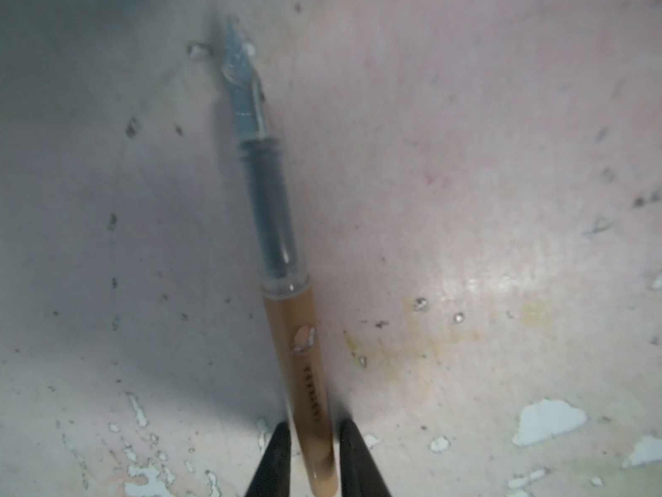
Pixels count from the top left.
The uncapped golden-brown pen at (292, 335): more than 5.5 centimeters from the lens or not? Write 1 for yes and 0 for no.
1
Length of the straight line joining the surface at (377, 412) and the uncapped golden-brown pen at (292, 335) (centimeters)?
4.0 centimeters
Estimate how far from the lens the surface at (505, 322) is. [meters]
0.073 meters
